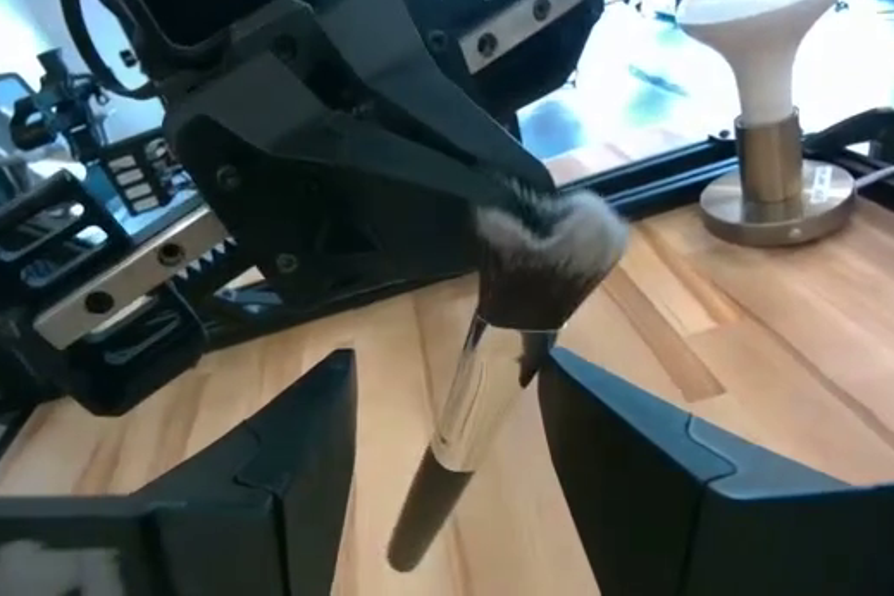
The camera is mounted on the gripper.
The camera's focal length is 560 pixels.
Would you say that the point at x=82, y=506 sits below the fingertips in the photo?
yes
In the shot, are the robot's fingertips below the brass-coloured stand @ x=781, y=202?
yes
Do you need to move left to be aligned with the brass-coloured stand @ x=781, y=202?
no
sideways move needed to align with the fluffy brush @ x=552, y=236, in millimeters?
right 12 mm
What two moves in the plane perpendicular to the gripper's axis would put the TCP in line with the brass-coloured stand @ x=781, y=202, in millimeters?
right 260 mm / down 33 mm
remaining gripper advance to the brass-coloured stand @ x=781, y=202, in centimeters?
29.9 cm
